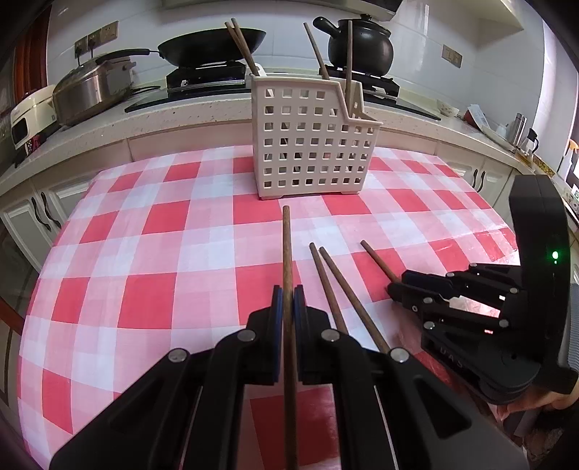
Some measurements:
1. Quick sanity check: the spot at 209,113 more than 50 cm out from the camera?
no
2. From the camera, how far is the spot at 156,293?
17.0 cm
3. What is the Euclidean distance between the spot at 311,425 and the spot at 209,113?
42.3 cm
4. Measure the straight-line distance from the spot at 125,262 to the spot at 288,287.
18.1 cm
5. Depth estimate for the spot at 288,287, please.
13.0 cm
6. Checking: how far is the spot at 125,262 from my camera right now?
18.8 cm
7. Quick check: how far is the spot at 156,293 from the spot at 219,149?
30.1 cm
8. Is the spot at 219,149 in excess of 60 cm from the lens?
no
